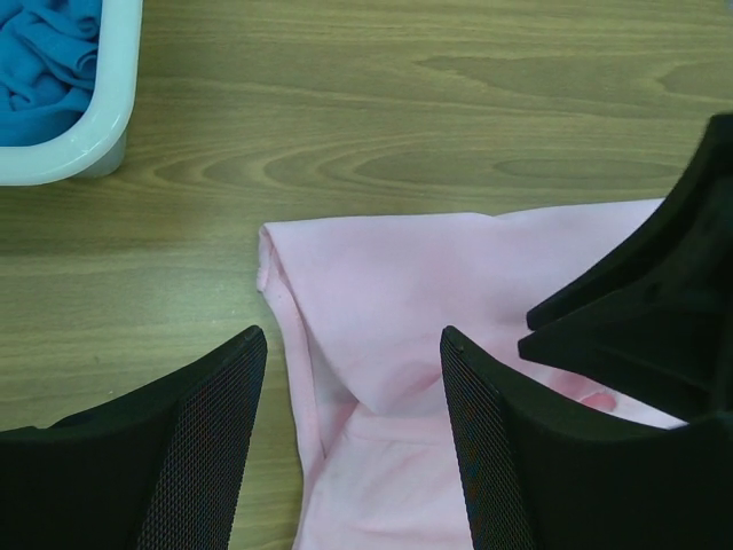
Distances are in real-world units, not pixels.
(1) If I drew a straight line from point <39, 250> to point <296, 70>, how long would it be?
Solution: Straight-line distance, point <39, 250> to point <296, 70>: 0.19 m.
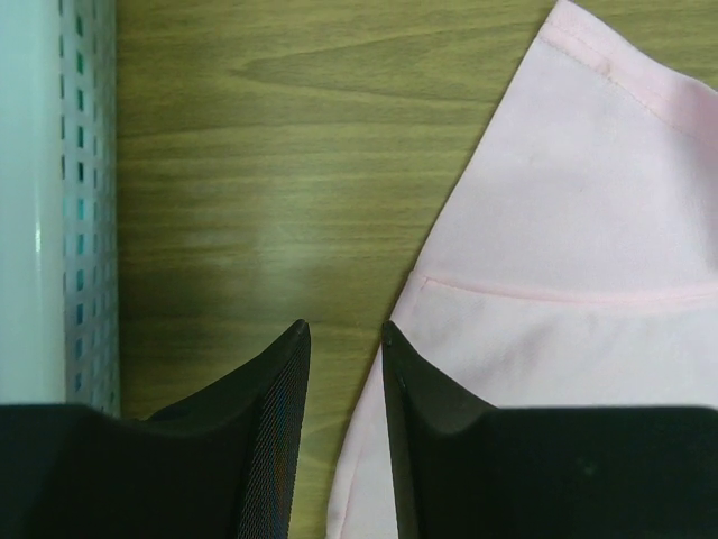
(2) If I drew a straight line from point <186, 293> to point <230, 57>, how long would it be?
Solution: Straight-line distance, point <186, 293> to point <230, 57>: 0.10 m.
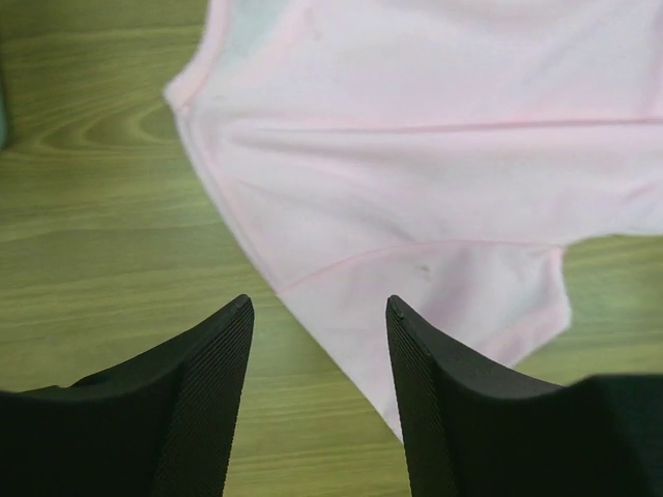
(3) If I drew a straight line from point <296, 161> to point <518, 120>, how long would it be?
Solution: Straight-line distance, point <296, 161> to point <518, 120>: 0.13 m.
